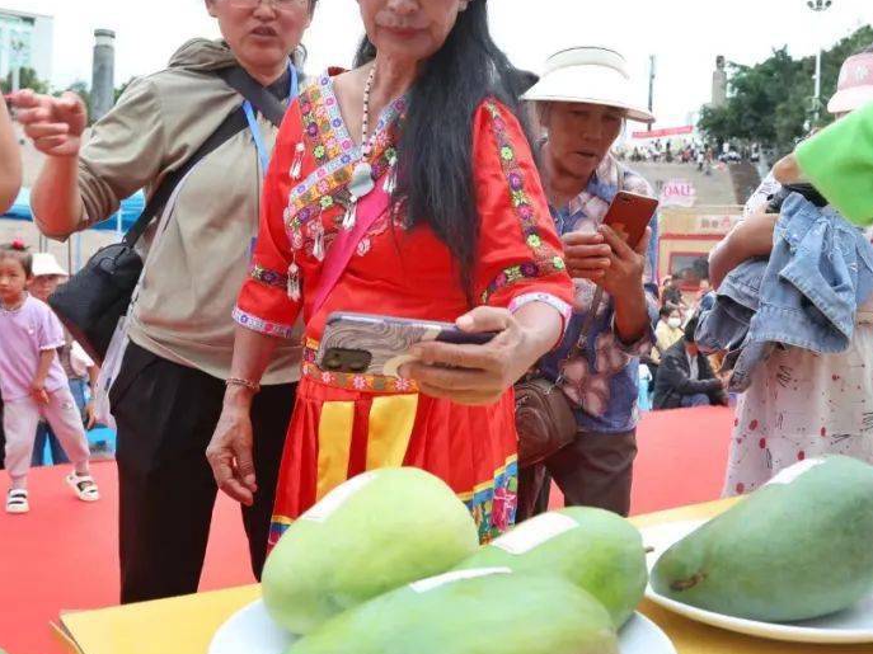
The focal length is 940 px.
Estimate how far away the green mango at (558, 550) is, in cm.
83.4
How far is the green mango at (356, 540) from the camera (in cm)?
78.7
